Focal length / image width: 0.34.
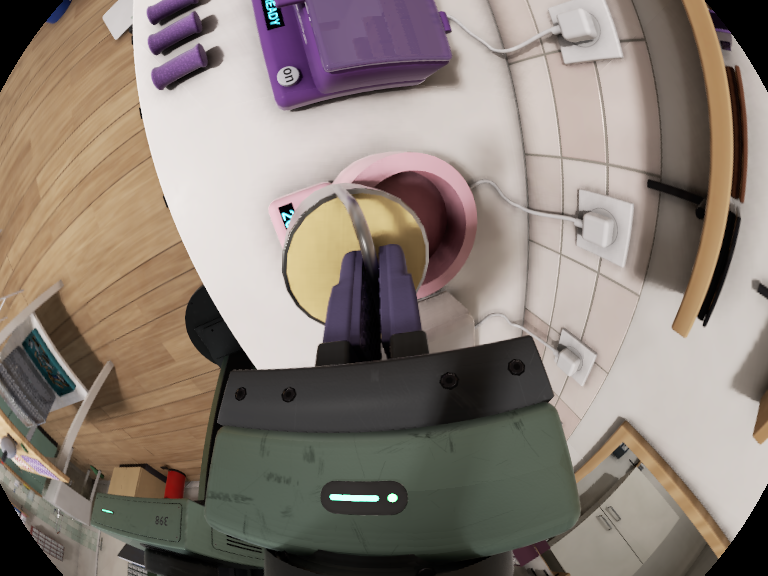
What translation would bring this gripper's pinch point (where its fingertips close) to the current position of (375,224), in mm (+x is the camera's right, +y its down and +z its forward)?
(-2, -30, 13)

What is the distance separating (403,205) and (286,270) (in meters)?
0.077

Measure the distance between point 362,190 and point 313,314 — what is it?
0.261 feet

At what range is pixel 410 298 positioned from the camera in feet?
0.296

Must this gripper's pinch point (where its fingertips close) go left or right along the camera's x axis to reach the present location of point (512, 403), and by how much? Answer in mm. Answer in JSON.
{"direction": "right", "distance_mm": 32}

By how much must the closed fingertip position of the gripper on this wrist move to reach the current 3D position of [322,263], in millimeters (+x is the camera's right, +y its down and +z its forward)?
(-33, -8, 13)

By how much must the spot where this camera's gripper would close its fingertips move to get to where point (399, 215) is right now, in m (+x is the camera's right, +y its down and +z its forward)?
(0.011, -0.036, 0.015)

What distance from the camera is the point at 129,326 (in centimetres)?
92.1

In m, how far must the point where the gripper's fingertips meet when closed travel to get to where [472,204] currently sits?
0.158

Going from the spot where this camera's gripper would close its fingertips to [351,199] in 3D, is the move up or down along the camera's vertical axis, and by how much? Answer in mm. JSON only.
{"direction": "up", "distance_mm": 33}

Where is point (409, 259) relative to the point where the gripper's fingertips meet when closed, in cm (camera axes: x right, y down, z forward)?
(1.8, -1.2, 2.9)

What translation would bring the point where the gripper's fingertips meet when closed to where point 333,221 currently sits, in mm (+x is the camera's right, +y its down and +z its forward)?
(-25, -30, 5)

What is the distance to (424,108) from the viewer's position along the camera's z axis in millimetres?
266

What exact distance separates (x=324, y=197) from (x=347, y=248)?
1.25 inches

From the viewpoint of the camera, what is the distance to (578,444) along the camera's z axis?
0.374m

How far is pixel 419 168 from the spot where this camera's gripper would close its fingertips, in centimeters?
12.6

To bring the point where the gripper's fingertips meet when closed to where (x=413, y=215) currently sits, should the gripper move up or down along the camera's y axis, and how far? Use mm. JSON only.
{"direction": "up", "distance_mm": 37}

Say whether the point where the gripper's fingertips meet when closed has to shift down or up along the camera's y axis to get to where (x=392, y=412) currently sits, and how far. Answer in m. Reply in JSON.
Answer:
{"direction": "down", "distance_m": 0.035}

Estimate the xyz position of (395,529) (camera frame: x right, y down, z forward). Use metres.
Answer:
(0.002, 0.049, 0.036)

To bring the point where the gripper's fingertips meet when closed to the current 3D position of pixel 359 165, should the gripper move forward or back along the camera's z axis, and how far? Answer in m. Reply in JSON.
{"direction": "forward", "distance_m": 0.087}
